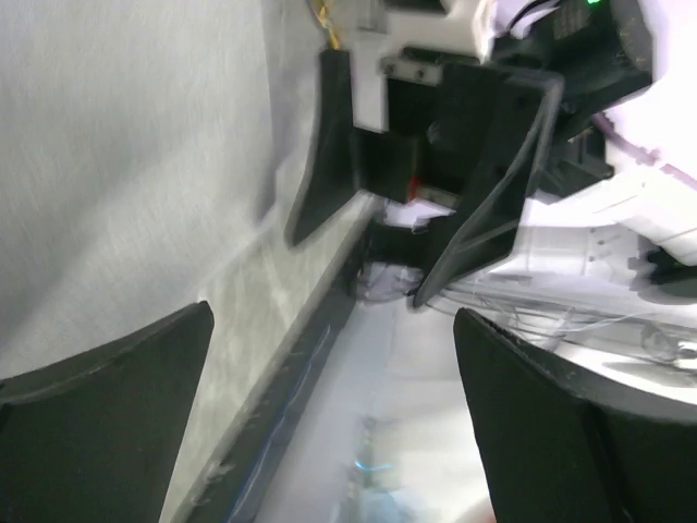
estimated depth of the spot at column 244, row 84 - 27.4 centimetres
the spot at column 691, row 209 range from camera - 35.0 centimetres
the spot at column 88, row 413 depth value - 8.1 centimetres
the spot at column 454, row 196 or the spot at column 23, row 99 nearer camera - the spot at column 23, row 99
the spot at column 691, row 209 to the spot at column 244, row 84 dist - 36.7 centimetres
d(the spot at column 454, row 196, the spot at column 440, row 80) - 7.4 centimetres
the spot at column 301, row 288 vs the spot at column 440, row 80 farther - the spot at column 301, row 288
